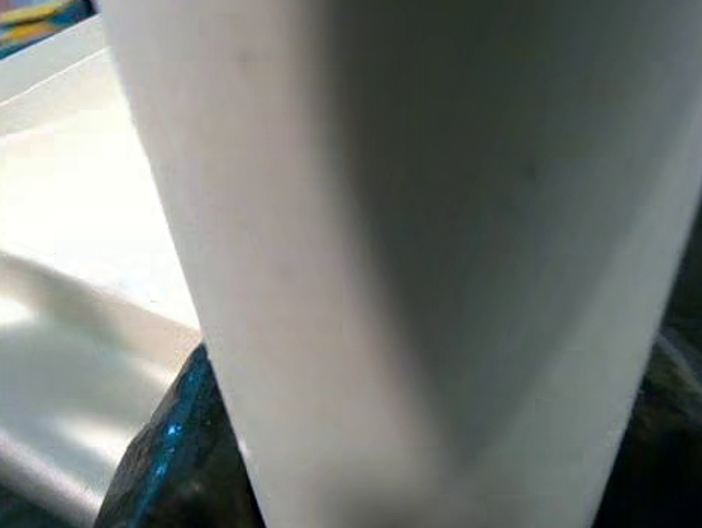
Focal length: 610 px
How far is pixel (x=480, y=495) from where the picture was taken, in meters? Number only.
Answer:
0.057
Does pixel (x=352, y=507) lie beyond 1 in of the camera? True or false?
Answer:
true
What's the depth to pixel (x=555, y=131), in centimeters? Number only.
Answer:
4.8
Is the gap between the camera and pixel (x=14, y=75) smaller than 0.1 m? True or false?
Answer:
false
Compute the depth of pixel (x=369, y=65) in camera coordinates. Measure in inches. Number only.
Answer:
1.8
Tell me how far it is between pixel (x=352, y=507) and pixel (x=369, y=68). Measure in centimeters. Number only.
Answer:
4.0
